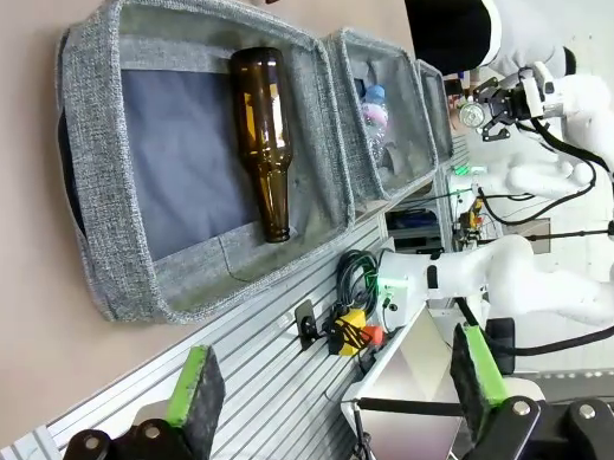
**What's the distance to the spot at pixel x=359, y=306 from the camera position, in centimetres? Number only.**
94.8

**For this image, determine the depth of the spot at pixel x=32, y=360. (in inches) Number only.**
9.0

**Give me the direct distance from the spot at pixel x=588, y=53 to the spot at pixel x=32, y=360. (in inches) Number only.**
150.6

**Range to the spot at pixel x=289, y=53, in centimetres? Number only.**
44.3

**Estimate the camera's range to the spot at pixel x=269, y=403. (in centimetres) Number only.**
67.8

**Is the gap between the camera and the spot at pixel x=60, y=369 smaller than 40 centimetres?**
yes

